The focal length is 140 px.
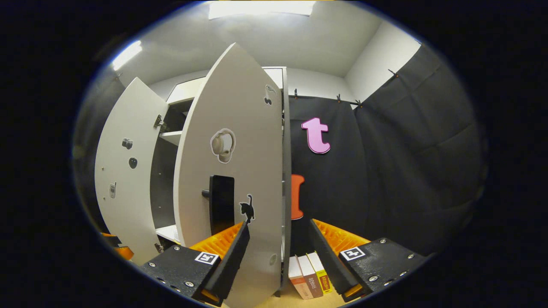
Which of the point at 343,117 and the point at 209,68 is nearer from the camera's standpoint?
the point at 343,117

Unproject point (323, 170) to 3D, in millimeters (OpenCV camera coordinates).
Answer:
(311, 91, 838)

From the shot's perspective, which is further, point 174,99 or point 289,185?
point 174,99

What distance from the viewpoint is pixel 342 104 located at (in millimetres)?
1000

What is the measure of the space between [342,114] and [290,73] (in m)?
1.36

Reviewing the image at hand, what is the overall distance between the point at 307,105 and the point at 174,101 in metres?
0.93

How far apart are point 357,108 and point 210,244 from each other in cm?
133.3

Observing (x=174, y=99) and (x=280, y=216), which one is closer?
(x=280, y=216)

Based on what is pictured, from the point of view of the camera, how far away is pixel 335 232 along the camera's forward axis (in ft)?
0.34

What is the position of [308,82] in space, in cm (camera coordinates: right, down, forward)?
(48.6, -123.5, 166.4)

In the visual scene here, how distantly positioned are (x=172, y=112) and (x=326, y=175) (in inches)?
37.44

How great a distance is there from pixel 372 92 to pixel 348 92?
500 mm

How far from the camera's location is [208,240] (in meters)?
0.09

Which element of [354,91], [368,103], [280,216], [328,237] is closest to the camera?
[328,237]

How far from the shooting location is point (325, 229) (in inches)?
4.49

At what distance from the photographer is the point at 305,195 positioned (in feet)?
2.62

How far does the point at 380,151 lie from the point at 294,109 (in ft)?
2.39

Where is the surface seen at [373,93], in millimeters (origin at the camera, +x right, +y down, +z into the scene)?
(787, -582, 753)

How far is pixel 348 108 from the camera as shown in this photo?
976 mm

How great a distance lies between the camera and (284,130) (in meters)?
0.37

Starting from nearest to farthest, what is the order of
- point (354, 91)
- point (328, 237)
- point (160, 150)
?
point (328, 237) → point (160, 150) → point (354, 91)

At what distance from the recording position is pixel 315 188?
2.645ft

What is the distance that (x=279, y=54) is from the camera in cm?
149.5
